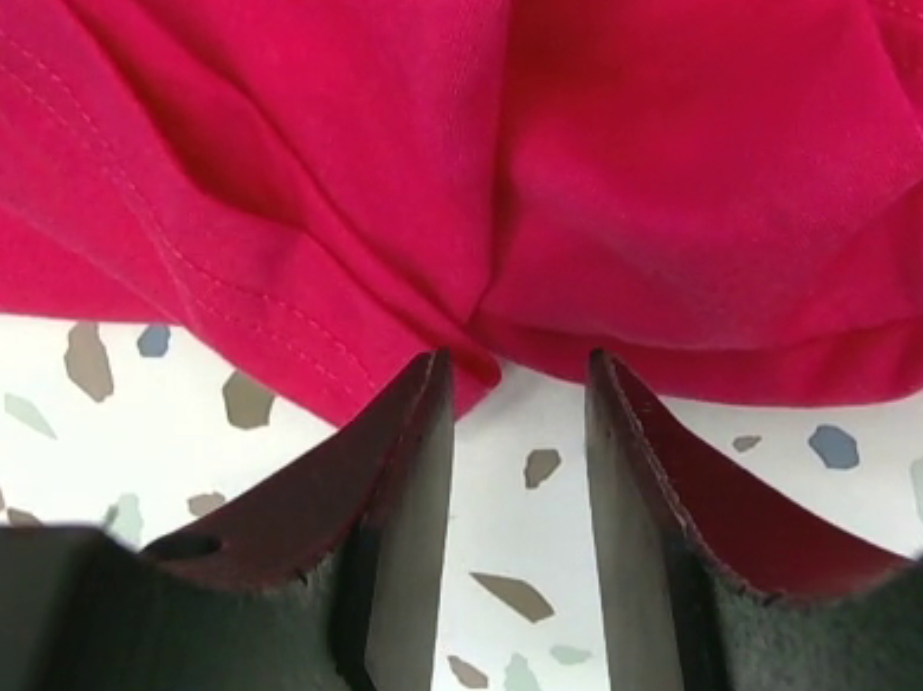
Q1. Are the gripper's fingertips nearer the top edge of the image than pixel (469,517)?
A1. yes

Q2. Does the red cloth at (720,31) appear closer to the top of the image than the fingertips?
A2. yes

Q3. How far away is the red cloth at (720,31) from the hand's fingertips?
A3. 6.2 cm

